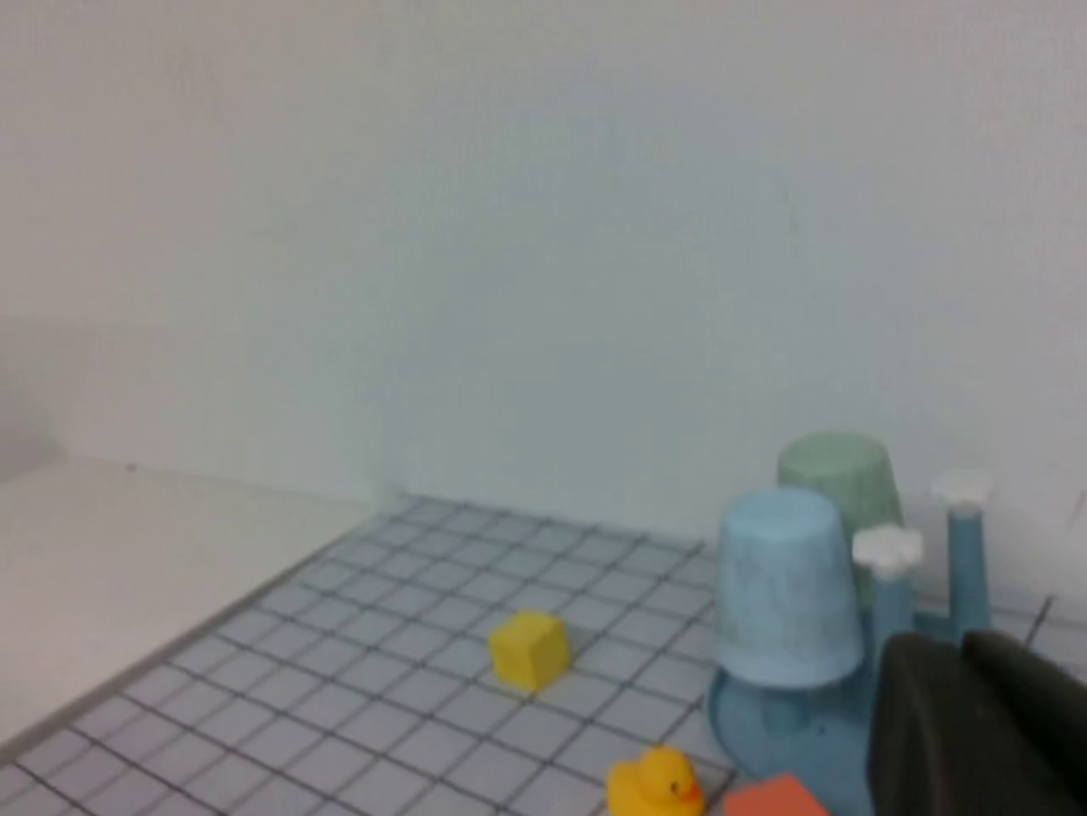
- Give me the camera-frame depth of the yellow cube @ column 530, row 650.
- 56.1 cm
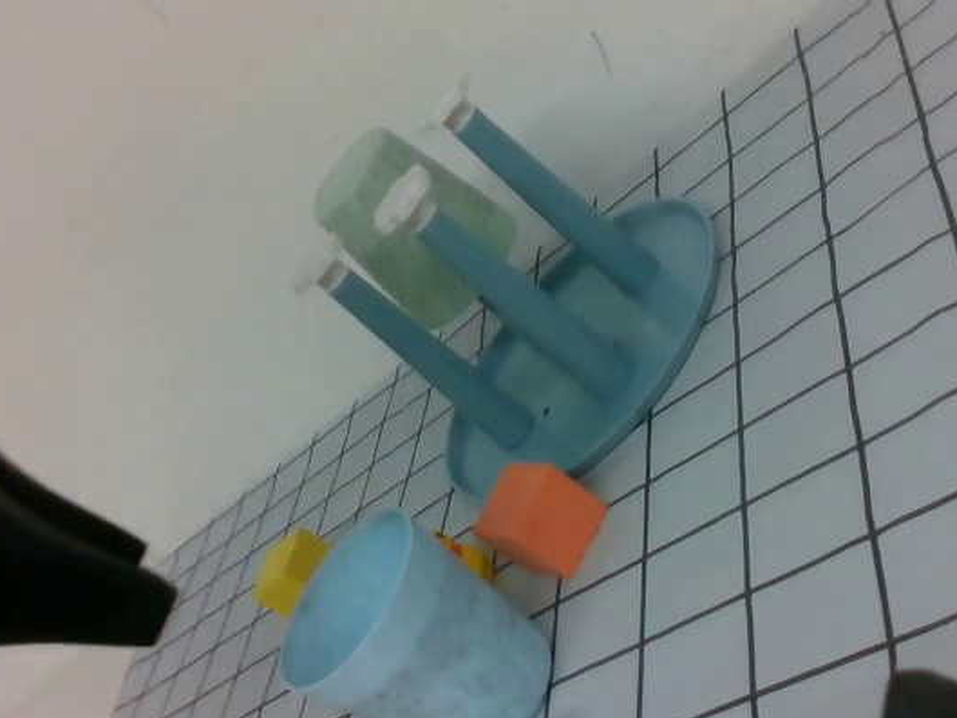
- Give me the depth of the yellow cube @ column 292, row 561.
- 56.2 cm
